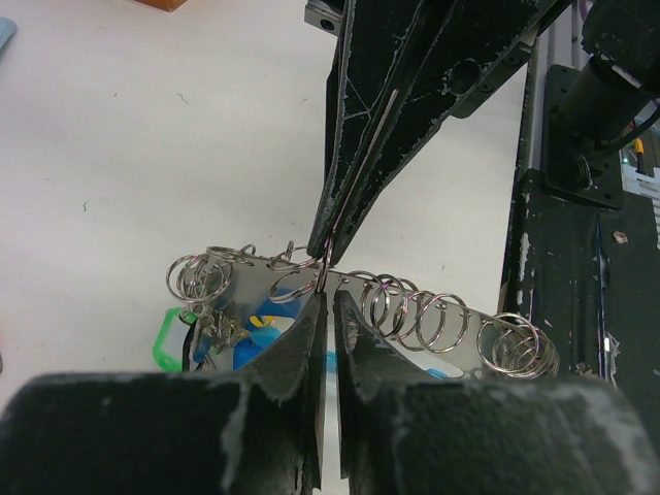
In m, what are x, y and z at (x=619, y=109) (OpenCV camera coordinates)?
(0.244, -0.118, 0.343)

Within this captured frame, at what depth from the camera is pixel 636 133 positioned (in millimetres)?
359

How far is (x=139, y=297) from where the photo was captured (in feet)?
0.85

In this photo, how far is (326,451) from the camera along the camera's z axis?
94 mm

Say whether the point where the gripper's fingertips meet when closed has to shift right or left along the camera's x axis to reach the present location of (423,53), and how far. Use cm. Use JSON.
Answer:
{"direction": "right", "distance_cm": 2.6}

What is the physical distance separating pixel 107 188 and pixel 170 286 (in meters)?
0.10

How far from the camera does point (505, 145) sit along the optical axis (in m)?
0.38

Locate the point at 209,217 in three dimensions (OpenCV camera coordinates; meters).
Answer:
(-0.094, -0.022, 0.298)

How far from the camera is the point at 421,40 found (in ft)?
0.35

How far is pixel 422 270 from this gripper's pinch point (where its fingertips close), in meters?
0.16

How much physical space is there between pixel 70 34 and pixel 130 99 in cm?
11.9

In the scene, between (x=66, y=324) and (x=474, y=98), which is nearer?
(x=474, y=98)

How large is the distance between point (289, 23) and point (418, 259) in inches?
12.71

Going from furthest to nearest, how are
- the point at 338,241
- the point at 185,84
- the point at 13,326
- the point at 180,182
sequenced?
1. the point at 185,84
2. the point at 180,182
3. the point at 13,326
4. the point at 338,241

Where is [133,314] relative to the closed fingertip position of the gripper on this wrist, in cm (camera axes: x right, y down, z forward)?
(-12.6, 2.3, 10.3)

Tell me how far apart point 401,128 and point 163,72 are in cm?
34.5

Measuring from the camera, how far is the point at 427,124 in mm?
117

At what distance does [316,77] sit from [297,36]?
2.92 inches

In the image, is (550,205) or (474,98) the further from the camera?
(550,205)

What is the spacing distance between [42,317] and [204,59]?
0.923 ft

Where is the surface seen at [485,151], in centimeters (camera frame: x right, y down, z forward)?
(13.9, -8.9, 37.5)

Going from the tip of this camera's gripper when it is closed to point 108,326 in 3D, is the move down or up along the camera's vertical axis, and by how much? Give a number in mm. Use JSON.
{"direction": "down", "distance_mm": 30}

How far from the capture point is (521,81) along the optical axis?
0.44m

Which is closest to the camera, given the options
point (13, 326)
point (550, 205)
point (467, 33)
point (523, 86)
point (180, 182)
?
point (467, 33)

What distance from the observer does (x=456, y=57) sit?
0.344ft

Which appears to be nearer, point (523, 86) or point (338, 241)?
point (338, 241)

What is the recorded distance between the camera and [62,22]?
40.4 centimetres
